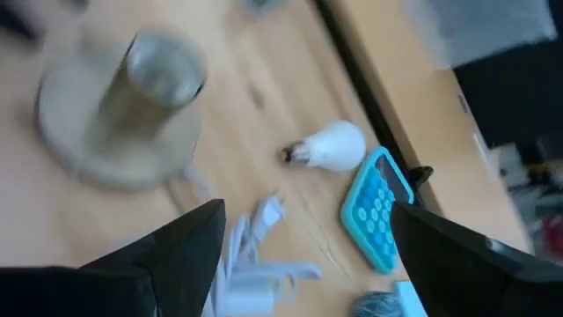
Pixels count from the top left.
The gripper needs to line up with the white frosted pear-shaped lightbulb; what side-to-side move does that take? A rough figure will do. I'd say 0.05 m right.
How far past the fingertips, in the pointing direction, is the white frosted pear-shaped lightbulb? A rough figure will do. Roughly 0.22 m ahead of the tips.
